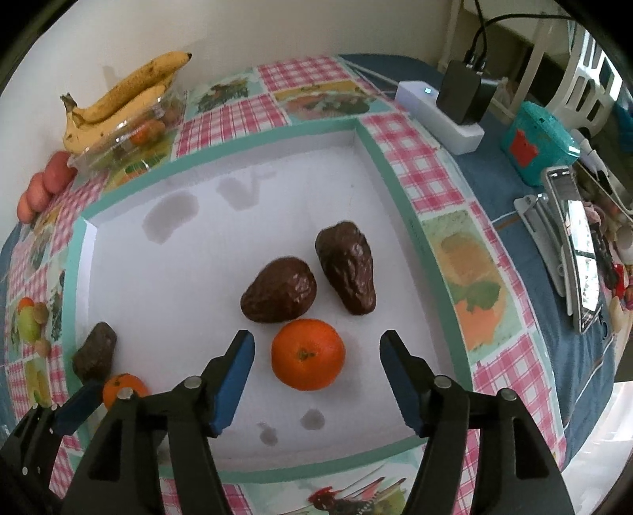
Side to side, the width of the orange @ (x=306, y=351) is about 3.8 centimeters.
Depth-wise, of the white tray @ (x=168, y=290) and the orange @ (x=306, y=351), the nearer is the orange.
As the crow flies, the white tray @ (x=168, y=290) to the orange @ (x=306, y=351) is 12.0 centimeters.
